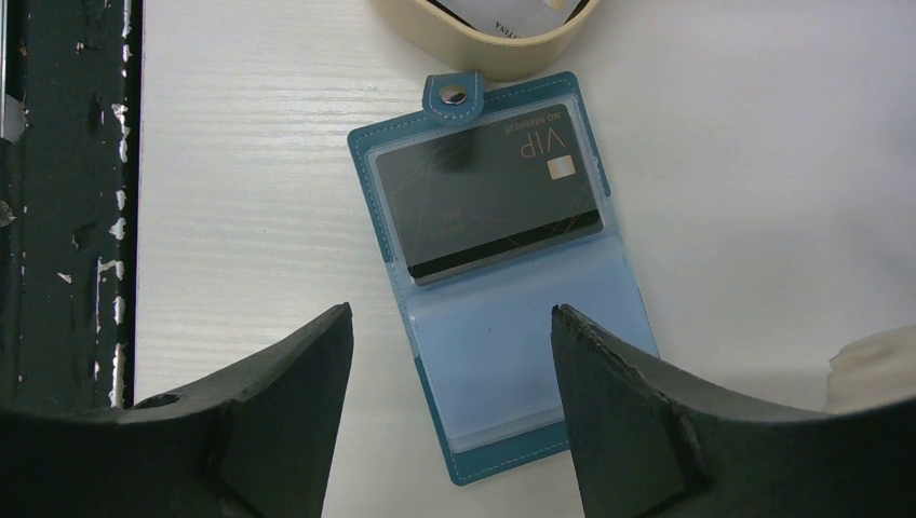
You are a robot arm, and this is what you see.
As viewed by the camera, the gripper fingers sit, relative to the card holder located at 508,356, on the left.
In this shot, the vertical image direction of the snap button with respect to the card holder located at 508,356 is up.
